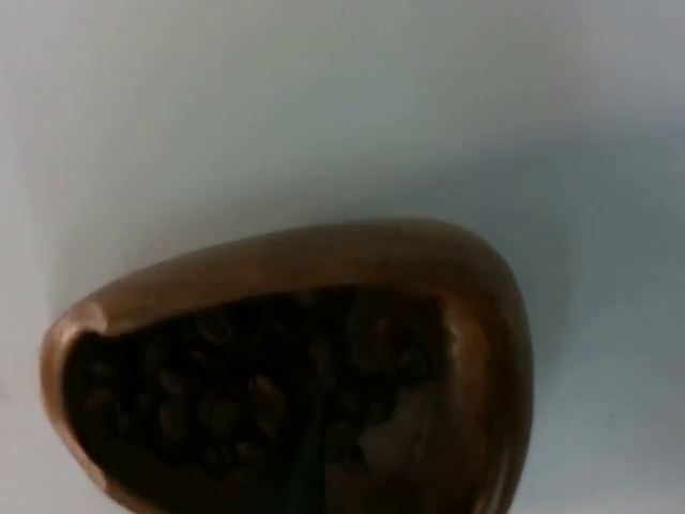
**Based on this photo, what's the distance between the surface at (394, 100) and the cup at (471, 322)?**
48 mm

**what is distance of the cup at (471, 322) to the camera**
119 mm

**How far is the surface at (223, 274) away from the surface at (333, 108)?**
42 mm

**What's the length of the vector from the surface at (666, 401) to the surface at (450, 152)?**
70 mm

